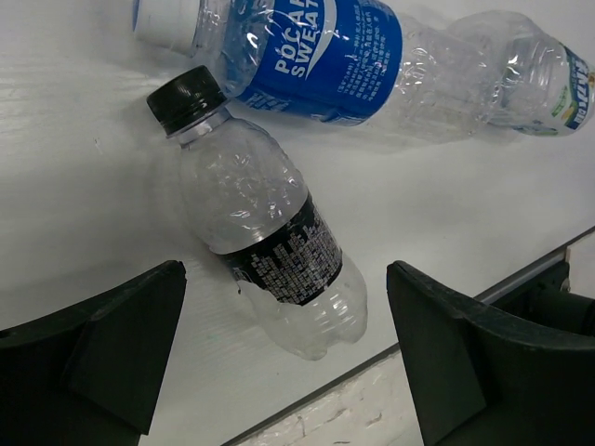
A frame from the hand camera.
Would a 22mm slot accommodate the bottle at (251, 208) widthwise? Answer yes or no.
No
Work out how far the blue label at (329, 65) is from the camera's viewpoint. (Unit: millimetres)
I'd say 153mm.
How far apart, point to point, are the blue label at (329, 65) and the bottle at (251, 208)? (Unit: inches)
Somewhere around 2.7in.
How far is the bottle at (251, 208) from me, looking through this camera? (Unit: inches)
Somewhere near 6.0in.
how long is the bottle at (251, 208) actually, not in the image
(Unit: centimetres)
Roughly 14.3cm at its longest.
